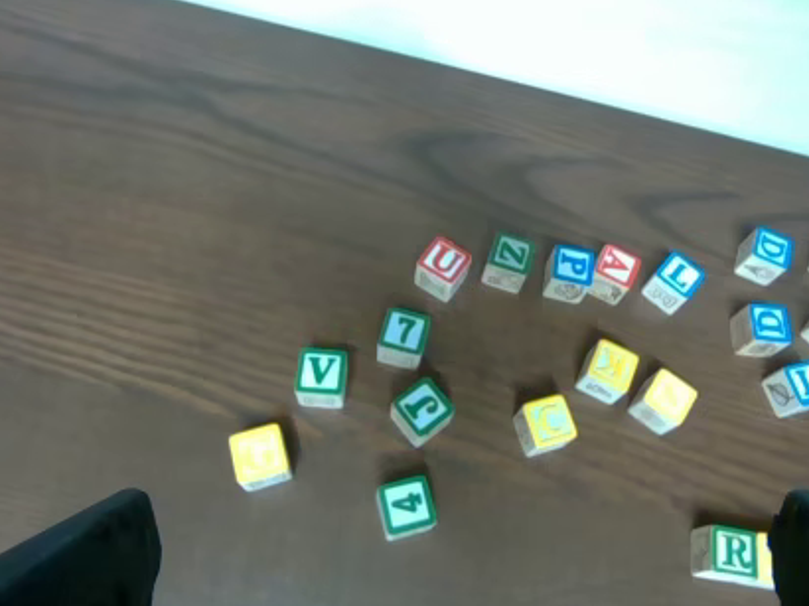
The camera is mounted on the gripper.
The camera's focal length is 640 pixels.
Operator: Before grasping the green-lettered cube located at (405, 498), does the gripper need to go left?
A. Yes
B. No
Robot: A
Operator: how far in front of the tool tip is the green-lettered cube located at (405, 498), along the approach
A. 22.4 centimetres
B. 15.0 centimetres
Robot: A
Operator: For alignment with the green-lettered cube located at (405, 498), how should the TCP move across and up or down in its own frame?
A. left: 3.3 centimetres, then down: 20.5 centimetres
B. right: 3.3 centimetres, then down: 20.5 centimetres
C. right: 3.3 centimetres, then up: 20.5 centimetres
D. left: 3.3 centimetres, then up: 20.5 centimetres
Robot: A
